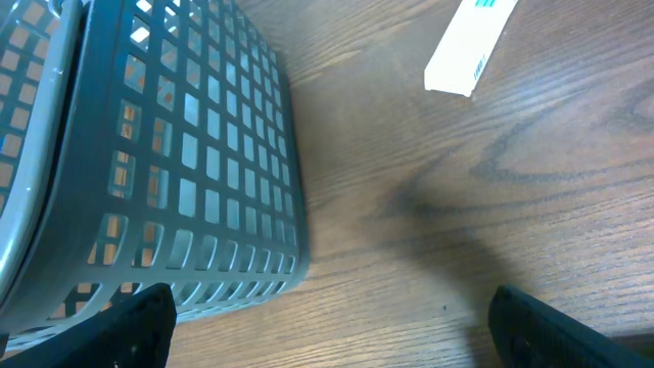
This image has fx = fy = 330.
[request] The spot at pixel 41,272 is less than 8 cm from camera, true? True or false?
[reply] False
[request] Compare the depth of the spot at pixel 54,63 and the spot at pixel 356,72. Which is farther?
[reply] Ranking the spot at pixel 54,63 and the spot at pixel 356,72 by depth, the farther comes out as the spot at pixel 356,72.
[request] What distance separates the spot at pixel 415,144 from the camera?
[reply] Looking through the camera, the spot at pixel 415,144 is about 35.8 cm away.
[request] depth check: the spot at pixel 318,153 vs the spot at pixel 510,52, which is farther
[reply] Of the spot at pixel 318,153 and the spot at pixel 510,52, the more distant from the viewpoint is the spot at pixel 318,153.
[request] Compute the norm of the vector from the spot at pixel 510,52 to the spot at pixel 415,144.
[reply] The vector from the spot at pixel 510,52 to the spot at pixel 415,144 has a length of 13.2 cm.
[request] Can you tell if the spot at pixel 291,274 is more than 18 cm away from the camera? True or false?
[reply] True
